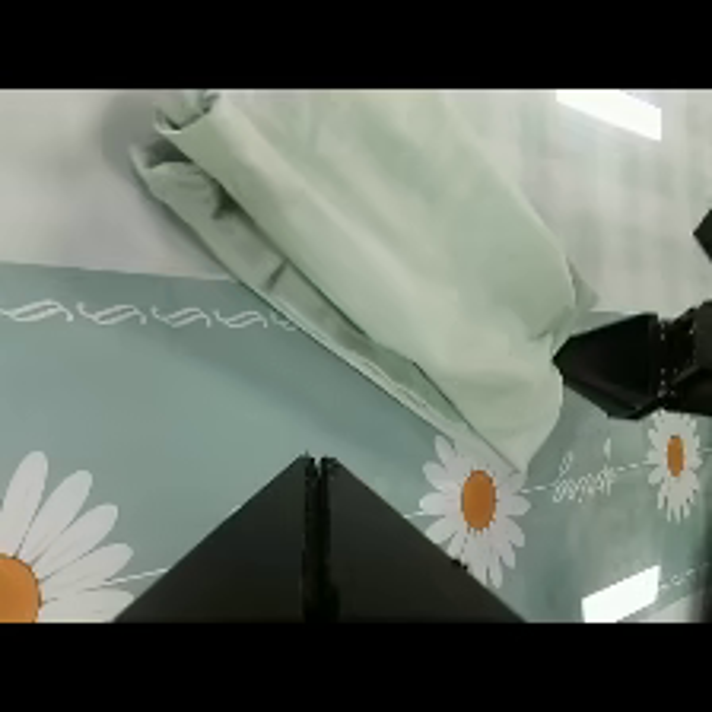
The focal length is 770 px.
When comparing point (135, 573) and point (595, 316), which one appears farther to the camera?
point (595, 316)

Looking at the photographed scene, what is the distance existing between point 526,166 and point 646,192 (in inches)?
7.92

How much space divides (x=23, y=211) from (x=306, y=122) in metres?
0.17

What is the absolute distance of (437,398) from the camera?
0.48m

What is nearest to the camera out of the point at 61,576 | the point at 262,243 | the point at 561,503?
the point at 61,576

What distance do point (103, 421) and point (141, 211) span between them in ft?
0.31

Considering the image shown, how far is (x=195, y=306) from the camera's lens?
36.0 centimetres

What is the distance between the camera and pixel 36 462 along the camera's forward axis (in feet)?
1.00

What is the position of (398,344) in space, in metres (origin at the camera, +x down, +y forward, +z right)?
(-0.013, 0.432, 0.038)

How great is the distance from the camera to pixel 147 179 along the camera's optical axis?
346 mm

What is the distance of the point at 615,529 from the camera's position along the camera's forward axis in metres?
0.63

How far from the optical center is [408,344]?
17.02 inches

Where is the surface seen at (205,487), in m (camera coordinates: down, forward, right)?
(0.056, 0.358, -0.059)

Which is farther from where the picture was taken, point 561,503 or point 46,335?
point 561,503

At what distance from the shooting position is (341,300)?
0.42 m

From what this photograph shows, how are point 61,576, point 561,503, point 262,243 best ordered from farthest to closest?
point 561,503, point 262,243, point 61,576

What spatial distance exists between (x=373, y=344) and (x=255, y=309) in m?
0.09

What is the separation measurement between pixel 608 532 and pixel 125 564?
42.9 centimetres

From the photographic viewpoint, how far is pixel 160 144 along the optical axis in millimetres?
352

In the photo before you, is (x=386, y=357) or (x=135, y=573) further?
(x=386, y=357)

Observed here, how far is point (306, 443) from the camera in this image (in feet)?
1.32

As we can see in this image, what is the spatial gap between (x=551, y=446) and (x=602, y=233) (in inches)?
7.73

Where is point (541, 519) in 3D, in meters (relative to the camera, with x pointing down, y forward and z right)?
(0.110, 0.554, 0.152)
